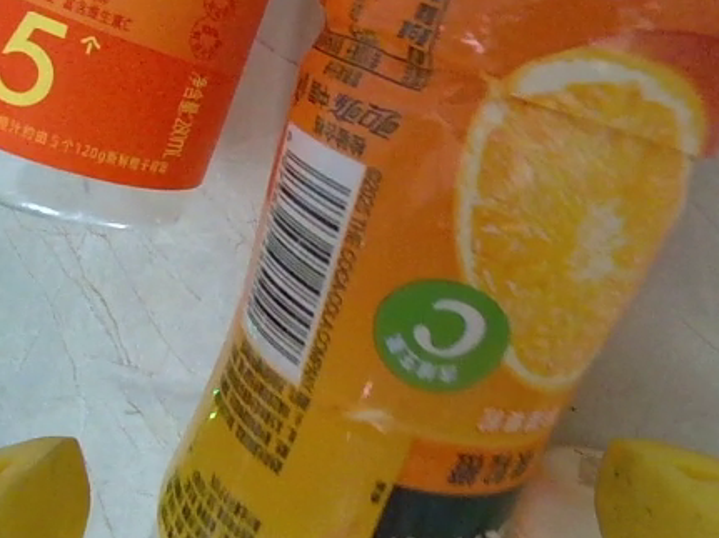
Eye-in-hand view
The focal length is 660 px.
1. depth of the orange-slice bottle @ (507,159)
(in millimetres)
74 mm
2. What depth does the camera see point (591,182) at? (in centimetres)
7 cm
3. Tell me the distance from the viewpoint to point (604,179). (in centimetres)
7 cm
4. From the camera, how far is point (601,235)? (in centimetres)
8 cm
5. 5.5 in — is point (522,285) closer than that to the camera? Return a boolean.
true
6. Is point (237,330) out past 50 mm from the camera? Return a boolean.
true
